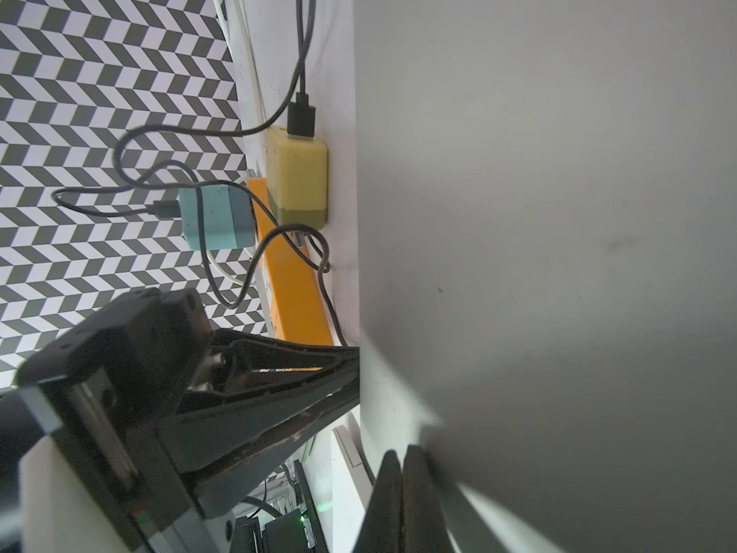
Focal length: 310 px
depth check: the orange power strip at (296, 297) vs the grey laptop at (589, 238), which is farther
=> The orange power strip.
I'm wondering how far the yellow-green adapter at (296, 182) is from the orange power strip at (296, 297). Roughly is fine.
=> Approx. 82 millimetres.
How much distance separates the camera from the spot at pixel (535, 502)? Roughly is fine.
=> Approx. 64 millimetres.
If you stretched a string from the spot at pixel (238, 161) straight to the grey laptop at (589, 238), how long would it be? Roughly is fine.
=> Approx. 629 millimetres.
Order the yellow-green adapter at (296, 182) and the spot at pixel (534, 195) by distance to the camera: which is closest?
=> The spot at pixel (534, 195).
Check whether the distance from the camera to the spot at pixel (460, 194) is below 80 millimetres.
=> Yes.
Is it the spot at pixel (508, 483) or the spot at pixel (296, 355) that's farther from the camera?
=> The spot at pixel (296, 355).
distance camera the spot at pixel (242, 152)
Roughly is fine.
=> Approx. 576 millimetres.
